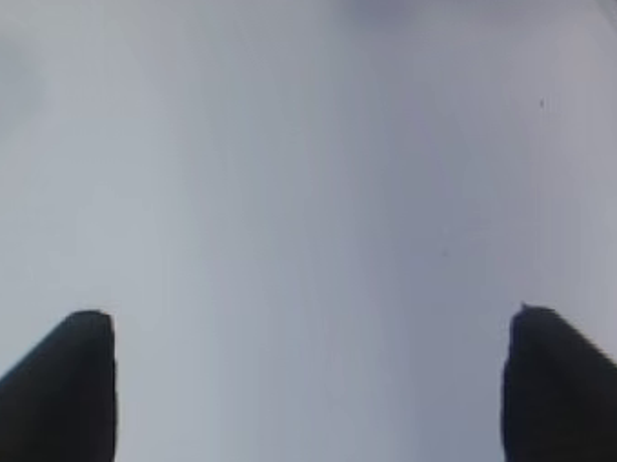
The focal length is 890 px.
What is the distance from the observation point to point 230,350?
30.7 cm

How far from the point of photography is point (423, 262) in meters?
0.310

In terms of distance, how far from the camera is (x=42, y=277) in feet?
0.979

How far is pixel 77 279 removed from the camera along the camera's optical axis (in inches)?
11.80

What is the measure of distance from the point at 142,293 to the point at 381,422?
0.302ft

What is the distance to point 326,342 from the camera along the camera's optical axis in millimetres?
310

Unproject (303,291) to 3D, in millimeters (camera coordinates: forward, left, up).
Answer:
(307, 2, -20)

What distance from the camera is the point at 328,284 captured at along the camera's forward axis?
307 millimetres

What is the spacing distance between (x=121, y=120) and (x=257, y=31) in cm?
5.5

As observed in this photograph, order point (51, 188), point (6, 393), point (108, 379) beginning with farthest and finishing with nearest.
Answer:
point (51, 188) > point (108, 379) > point (6, 393)

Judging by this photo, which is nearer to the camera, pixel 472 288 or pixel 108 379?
pixel 108 379

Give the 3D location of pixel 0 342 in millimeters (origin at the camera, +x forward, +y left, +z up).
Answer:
(300, 101, -36)

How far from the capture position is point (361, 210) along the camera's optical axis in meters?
0.306

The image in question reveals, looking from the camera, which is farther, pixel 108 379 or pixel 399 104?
pixel 399 104

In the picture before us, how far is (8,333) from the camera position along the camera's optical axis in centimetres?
30.0

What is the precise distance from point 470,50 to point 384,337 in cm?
10.3

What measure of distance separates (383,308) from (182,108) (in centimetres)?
9.6

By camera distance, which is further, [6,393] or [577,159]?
[577,159]

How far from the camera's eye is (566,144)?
310 millimetres

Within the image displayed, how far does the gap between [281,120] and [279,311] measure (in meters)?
0.065

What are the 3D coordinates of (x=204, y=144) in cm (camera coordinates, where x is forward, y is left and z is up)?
(29.9, 3.5, 2.9)

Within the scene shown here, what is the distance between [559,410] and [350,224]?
0.207m

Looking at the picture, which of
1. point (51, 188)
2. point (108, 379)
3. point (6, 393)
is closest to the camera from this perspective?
point (6, 393)
